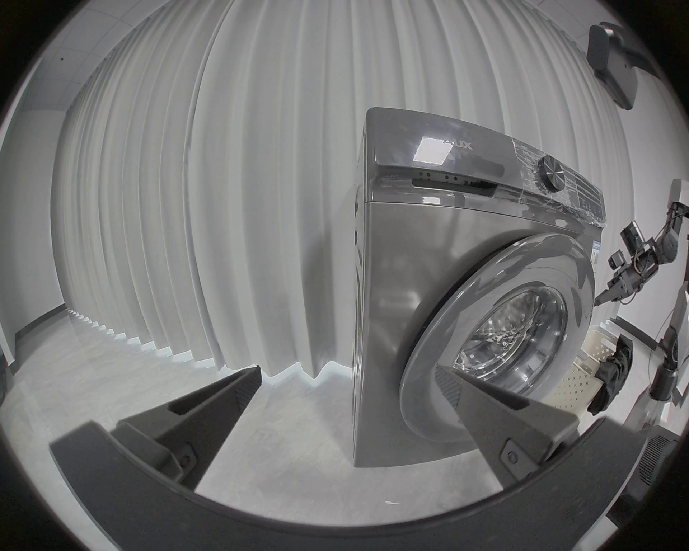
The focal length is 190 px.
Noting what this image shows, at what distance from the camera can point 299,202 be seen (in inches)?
22.47

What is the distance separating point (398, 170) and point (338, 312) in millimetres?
639

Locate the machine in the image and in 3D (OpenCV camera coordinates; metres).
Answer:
(424, 301), at (0.109, 0.036, 0.241)

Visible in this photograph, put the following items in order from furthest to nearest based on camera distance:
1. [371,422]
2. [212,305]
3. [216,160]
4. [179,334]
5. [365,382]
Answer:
1. [179,334]
2. [212,305]
3. [216,160]
4. [371,422]
5. [365,382]

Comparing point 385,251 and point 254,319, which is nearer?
point 385,251

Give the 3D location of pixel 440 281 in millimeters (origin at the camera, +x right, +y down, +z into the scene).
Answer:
(128, 9, 232)

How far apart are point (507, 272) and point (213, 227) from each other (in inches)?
33.61

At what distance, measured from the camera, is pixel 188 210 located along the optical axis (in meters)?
0.575

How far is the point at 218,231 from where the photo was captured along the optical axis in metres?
0.634

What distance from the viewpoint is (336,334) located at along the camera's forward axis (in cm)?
79.9

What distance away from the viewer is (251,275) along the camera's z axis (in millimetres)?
631

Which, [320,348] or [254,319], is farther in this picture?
[320,348]

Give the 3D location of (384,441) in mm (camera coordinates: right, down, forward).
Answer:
(95, 390, 344)

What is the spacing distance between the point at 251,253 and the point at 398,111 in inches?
23.55

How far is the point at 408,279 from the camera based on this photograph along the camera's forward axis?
233 mm

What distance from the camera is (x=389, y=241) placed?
22.0 centimetres

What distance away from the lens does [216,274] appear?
2.199ft

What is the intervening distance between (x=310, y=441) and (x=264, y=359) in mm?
389
